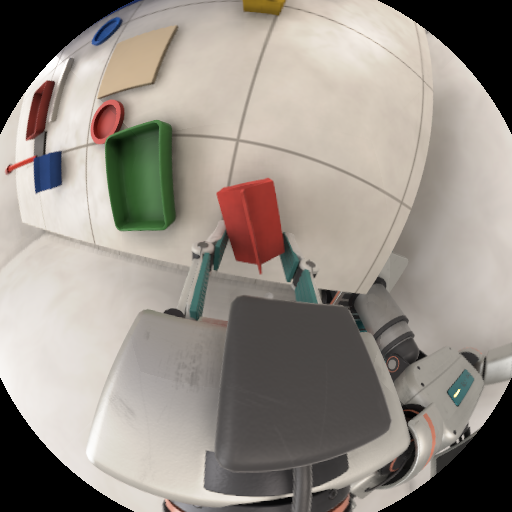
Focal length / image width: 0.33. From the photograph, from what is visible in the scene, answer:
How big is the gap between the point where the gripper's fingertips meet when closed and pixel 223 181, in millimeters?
83

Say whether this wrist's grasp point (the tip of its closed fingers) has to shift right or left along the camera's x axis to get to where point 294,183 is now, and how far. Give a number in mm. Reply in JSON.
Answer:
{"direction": "right", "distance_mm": 46}

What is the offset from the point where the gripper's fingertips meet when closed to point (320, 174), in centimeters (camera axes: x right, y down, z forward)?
(7.7, -8.4, 0.5)

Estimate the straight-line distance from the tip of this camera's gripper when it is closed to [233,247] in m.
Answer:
0.025

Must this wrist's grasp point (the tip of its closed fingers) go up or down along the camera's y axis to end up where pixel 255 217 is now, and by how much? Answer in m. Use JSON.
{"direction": "up", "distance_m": 0.018}

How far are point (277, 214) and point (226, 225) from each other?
0.045m

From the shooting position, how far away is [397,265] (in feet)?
1.789

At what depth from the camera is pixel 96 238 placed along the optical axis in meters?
0.214

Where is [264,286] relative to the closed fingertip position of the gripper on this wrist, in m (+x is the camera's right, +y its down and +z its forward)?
(0.066, 0.245, 1.117)

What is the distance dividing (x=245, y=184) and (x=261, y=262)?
69mm

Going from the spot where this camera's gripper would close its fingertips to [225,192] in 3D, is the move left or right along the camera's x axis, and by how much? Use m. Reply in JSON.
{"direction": "left", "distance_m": 0.023}

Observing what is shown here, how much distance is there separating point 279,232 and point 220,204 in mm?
57

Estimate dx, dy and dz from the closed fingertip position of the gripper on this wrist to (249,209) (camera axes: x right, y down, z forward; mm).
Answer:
(-4, -23, -46)

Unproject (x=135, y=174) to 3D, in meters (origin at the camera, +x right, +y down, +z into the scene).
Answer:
(-0.157, -0.106, 0.166)

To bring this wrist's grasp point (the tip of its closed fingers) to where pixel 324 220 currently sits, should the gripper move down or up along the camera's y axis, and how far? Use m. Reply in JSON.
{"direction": "up", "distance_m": 0.034}

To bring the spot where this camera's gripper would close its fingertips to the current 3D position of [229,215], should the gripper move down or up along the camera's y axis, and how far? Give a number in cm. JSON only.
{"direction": "up", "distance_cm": 2.2}

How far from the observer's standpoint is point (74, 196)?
168 millimetres

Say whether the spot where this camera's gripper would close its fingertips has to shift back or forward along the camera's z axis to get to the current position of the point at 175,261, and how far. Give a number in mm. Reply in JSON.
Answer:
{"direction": "forward", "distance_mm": 66}

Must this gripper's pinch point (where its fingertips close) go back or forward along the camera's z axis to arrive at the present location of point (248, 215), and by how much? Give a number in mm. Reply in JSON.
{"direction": "back", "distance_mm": 58}

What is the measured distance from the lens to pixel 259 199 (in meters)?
0.128
